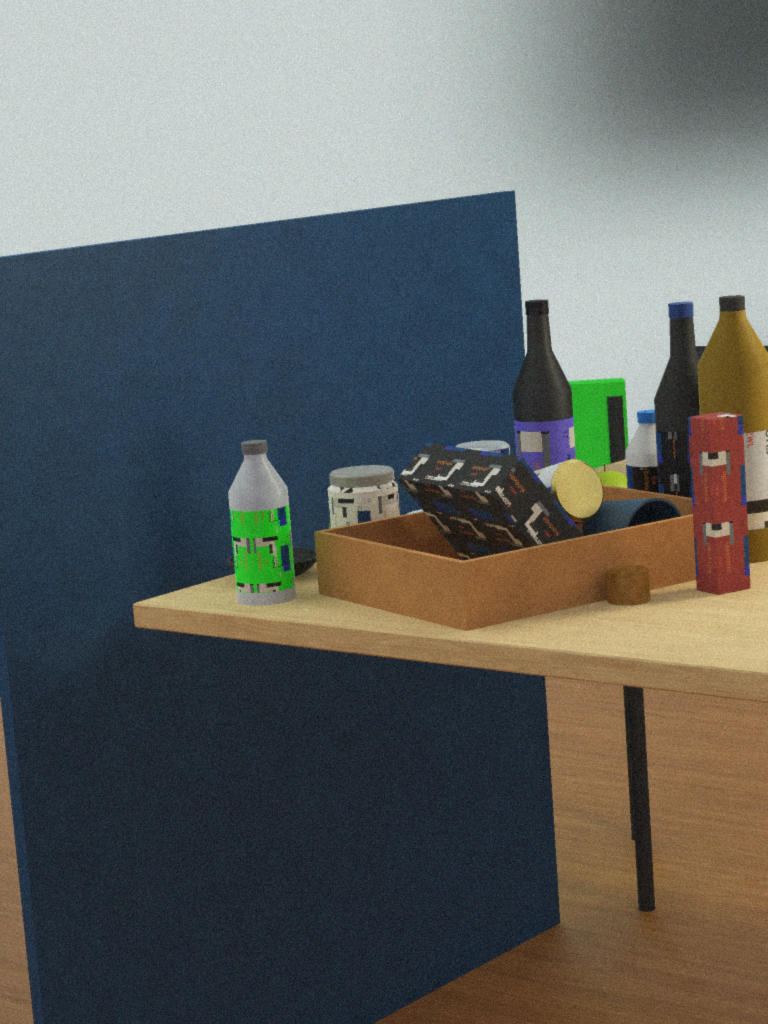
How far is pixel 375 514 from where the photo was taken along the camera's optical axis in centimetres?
285.3

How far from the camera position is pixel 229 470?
10.774 ft

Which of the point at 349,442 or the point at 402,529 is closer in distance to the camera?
the point at 402,529

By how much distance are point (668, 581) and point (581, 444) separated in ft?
5.096

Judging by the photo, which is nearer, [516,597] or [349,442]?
[516,597]

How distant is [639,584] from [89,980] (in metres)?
0.992

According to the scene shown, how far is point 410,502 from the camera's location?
11.801ft

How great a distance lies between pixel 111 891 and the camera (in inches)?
124.07

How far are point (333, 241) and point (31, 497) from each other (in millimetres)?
674

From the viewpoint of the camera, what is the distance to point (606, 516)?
2.772 m

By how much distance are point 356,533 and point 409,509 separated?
0.778 metres

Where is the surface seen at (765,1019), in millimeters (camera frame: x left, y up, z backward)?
(-561, -746, -3503)

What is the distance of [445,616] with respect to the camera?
259.3 cm

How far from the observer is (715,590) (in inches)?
104.38

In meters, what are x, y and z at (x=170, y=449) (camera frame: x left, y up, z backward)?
(0.286, 0.084, -3.192)

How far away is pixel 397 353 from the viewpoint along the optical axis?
355.4 cm

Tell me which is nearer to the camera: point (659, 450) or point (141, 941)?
point (659, 450)
